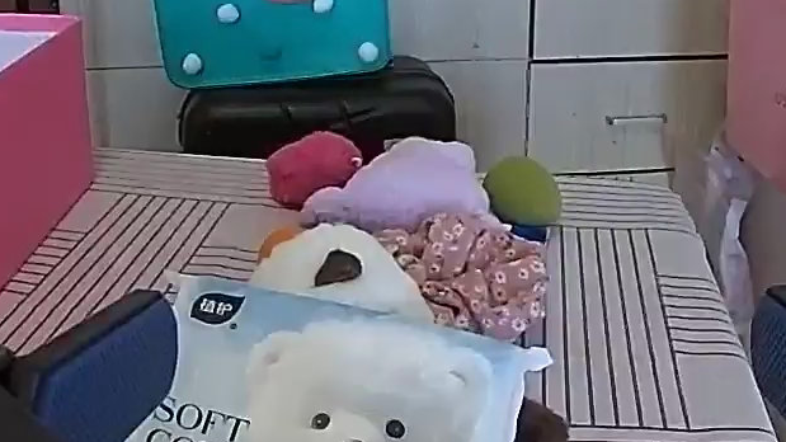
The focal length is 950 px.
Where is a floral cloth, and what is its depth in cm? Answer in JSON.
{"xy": [483, 274], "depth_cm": 42.9}
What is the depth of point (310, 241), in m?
0.37
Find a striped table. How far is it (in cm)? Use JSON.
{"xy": [641, 351], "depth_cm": 42.5}
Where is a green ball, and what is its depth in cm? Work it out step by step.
Pixel: (523, 188)
Edge pixels: (490, 167), (559, 221)
Apparent span = sqrt((559 - 490)^2 + (221 - 167)^2) = 88 px
True span ≈ 5.0 cm
Depth = focal length * true span / apparent span = 950 * 5.0 / 88 = 54.0 cm
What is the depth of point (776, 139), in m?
1.14
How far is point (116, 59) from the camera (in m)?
1.34
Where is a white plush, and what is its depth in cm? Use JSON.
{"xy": [349, 268], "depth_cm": 35.0}
